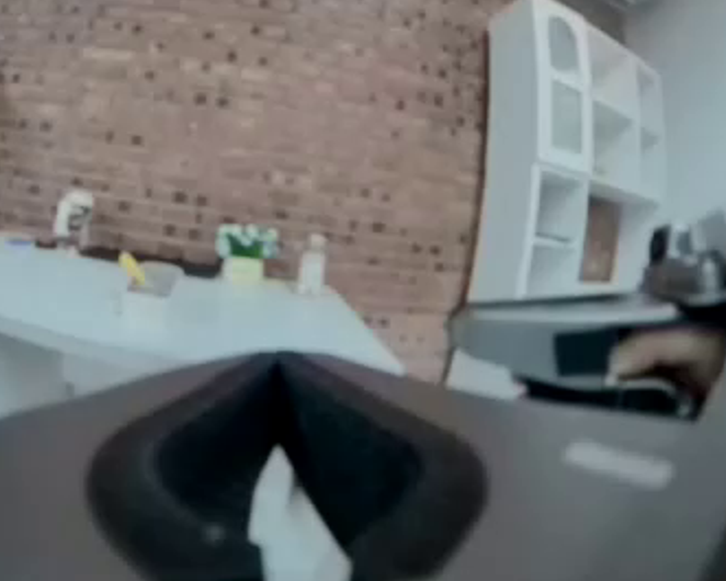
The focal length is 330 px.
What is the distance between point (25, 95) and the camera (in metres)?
0.597

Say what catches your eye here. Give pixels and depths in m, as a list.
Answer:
- box [156,286]: 0.562 m

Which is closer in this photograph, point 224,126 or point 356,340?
point 356,340

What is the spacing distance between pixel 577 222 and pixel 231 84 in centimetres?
133.8

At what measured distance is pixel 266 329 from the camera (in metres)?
0.651

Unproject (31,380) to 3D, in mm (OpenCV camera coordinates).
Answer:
(-797, 301, 601)

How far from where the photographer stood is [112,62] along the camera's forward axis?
27.21 inches

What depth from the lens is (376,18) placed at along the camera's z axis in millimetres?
978

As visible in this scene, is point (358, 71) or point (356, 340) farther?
point (358, 71)

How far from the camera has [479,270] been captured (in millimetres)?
1281

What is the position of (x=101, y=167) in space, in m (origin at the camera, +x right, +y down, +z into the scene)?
(-0.828, -0.356, 0.788)

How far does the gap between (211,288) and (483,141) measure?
3.826ft

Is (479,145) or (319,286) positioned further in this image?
(479,145)

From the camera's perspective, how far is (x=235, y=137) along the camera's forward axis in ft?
3.026

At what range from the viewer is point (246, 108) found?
0.908 metres

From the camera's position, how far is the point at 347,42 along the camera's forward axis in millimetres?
966

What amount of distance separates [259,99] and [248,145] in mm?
165

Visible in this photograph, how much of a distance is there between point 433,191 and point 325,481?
1.244 meters
